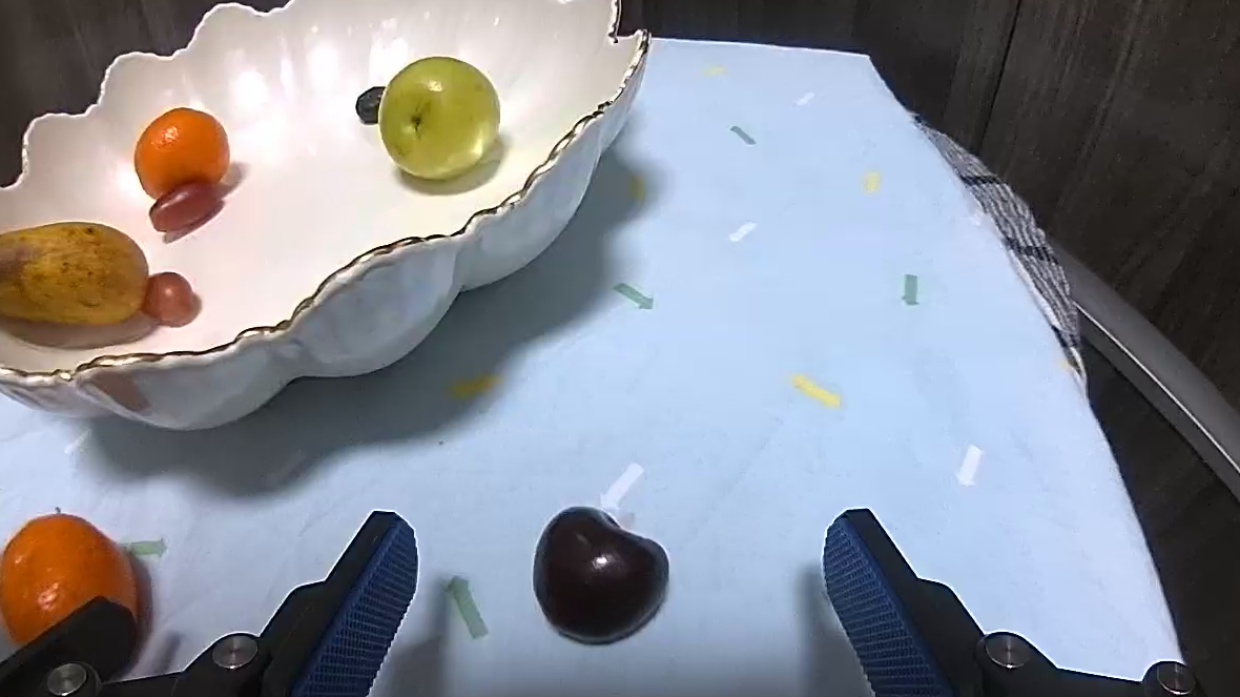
[request] To line the dark cherry seen at 600,580 up vertically with the orange seen at 180,148 in the picture, must the dark cherry seen at 600,580 slide to the right? Return JSON.
[reply] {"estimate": "no"}
[request] Suppose a person claims the orange seen at 180,148 is farther from the lens than the dark cherry seen at 600,580. Is that person wrong or right? Return JSON.
[reply] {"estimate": "right"}
[request] Which wording, farther from or closer to, turns 'the dark cherry seen at 600,580 is ___ the lens than the orange seen at 180,148' into an incorrect statement? Return JSON.
[reply] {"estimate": "farther from"}
[request] Suppose I rotate this shot 90° clockwise to make it portrait. Will the dark cherry seen at 600,580 sit lower or higher in the frame than the orange seen at 180,148? Return JSON.
[reply] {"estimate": "lower"}
